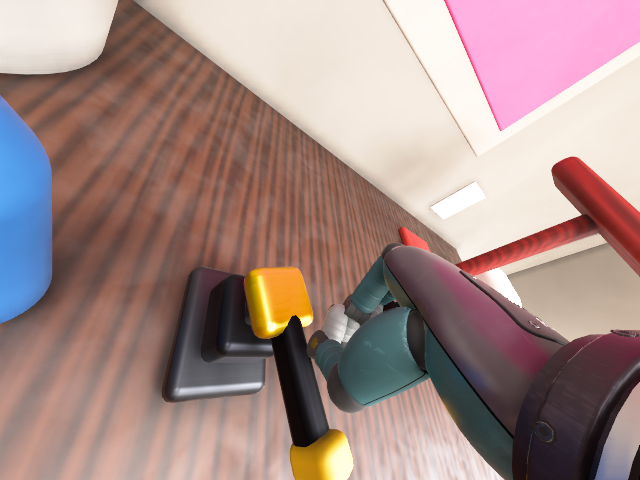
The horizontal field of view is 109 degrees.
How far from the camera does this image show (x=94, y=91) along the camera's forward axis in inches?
10.81

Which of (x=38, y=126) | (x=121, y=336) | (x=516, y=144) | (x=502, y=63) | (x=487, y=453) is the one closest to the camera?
(x=487, y=453)

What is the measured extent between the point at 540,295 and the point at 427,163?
158.8 centimetres

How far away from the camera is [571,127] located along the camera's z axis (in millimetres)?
713

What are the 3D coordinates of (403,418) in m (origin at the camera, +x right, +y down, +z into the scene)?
(0.137, 0.292, 0.376)

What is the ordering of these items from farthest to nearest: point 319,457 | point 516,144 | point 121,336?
1. point 516,144
2. point 121,336
3. point 319,457

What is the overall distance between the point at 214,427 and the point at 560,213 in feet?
5.22

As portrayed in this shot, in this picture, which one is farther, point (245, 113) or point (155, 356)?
point (245, 113)

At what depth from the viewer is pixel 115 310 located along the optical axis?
196mm

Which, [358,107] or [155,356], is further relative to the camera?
[358,107]

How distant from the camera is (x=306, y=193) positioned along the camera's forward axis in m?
0.49

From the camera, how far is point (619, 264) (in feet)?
4.59

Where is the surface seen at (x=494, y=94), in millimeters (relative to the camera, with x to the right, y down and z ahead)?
(453, -378, 596)

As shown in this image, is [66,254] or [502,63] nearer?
[66,254]

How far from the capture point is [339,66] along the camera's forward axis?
0.52 metres

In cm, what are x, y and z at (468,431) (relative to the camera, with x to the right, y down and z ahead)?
(4.1, 5.3, 6.3)

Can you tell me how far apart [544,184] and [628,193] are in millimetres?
499

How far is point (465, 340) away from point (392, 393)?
0.04 m

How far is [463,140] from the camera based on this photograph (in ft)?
2.34

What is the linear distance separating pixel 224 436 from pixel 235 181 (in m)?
0.32

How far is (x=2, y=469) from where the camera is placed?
0.13 metres

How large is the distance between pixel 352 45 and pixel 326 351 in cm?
60.0

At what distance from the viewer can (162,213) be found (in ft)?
0.86
